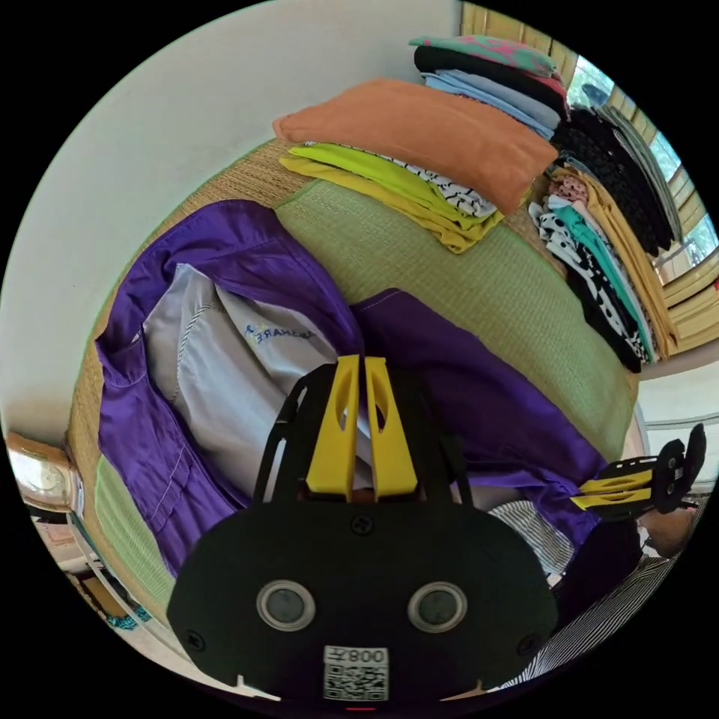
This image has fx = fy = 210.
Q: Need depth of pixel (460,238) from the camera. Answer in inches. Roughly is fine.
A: 8 in
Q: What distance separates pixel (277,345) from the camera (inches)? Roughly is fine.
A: 7 in
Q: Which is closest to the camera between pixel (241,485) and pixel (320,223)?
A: Pixel (241,485)
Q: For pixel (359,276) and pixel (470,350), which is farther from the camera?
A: Pixel (359,276)
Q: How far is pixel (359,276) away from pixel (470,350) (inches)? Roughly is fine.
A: 5 in
